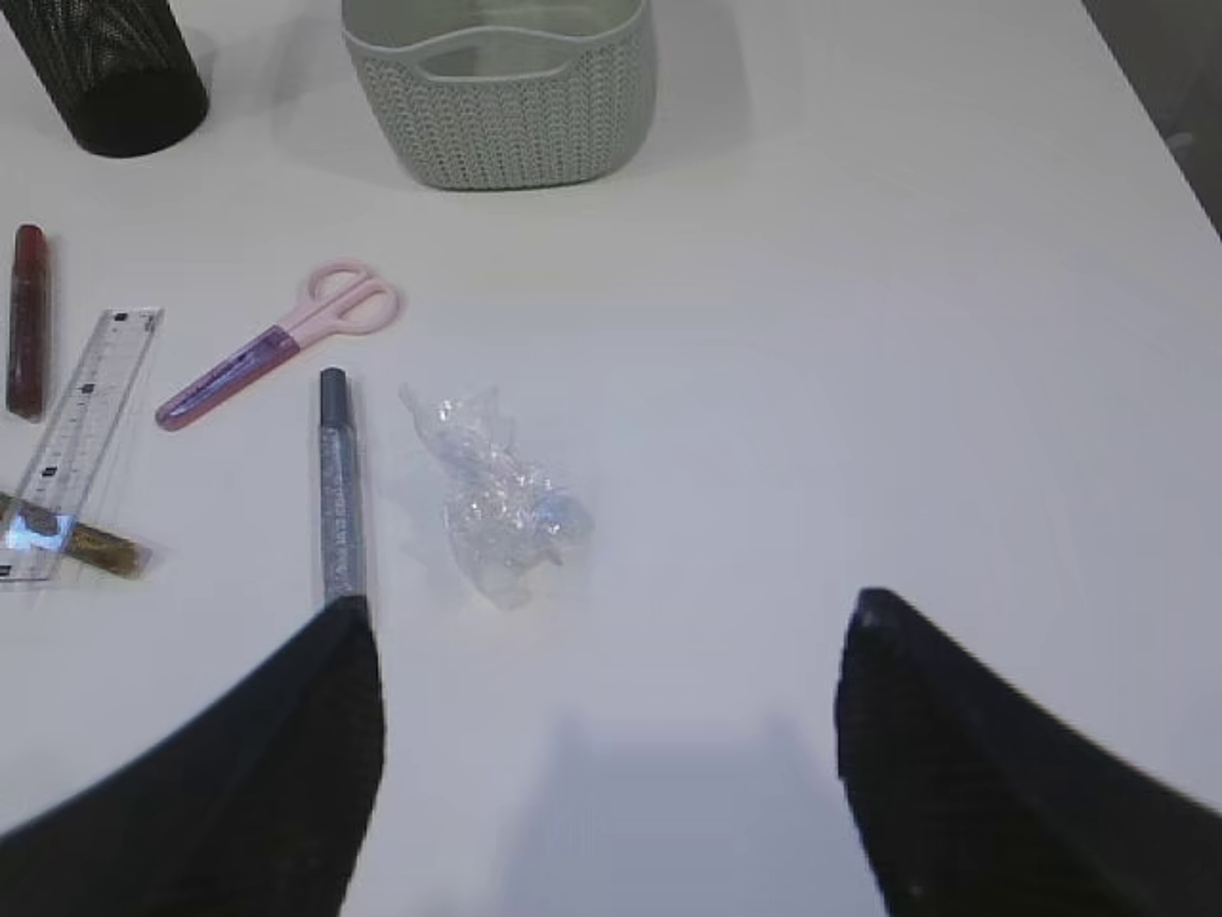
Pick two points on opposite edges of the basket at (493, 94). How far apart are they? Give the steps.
Actual size ≈ 14.7 cm
Edges: (367, 94), (653, 94)
Apparent size = 653 - 367 = 286 px
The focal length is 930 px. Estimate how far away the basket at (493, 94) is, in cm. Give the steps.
Depth = focal length · actual size / apparent size = 930 · 14.7 / 286 = 47.8 cm
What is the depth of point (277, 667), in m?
0.10
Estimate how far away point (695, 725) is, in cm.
33.4
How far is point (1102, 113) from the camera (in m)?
0.53
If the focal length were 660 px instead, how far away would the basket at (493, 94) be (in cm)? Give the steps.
Depth = focal length · actual size / apparent size = 660 · 14.7 / 286 = 33.9 cm
